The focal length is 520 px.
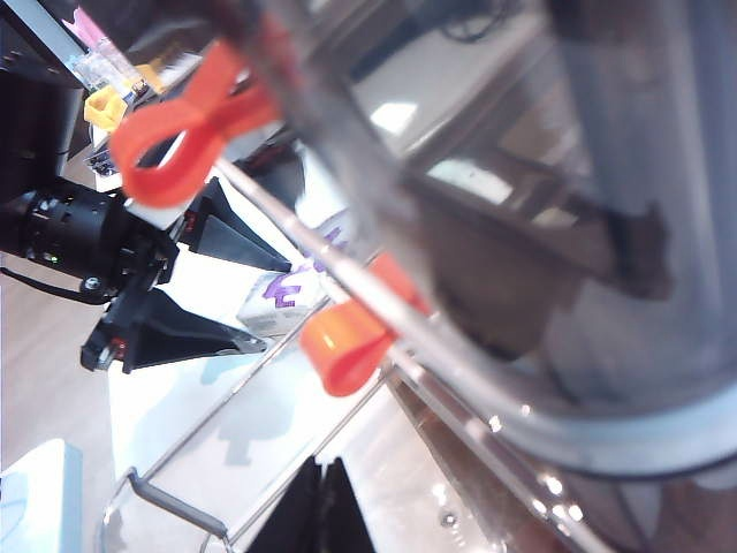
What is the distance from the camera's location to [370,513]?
269 mm

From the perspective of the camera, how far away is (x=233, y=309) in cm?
46.2

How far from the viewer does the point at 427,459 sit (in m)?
0.273

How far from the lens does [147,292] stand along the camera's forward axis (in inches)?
12.63

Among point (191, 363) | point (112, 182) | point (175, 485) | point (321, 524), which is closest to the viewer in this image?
point (321, 524)

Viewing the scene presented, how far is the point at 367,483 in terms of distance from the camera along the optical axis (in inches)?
11.07

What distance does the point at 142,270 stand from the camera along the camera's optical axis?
1.127 ft

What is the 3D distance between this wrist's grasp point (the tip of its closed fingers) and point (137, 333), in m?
0.254

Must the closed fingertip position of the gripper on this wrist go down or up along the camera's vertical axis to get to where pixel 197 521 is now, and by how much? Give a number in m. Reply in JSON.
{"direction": "down", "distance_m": 0.111}

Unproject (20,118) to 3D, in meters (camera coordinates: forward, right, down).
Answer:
(0.299, -0.202, -0.089)

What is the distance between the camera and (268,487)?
312mm

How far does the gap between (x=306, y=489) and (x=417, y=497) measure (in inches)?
7.61

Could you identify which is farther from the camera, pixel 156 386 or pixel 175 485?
pixel 156 386

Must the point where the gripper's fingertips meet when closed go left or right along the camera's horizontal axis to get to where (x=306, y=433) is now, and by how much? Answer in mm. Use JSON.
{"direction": "left", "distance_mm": 33}

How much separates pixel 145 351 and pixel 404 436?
16.9 centimetres

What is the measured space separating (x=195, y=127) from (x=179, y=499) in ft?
1.087

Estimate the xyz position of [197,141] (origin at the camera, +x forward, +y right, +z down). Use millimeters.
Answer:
(70, -24, -18)

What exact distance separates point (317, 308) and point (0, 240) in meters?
0.198

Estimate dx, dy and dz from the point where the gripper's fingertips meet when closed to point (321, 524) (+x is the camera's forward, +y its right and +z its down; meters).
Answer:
(-0.012, 0.000, 0.003)

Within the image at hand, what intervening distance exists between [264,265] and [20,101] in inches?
7.20

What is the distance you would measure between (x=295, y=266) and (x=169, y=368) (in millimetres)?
149

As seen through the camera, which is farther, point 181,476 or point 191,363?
point 191,363

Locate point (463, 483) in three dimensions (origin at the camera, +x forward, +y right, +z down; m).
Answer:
(0.255, 0.043, 0.101)

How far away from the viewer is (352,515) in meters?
0.081

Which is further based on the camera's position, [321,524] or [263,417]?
[263,417]

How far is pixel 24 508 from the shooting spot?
0.426 m

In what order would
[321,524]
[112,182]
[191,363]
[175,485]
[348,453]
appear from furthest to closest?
[112,182] > [191,363] > [175,485] > [348,453] > [321,524]
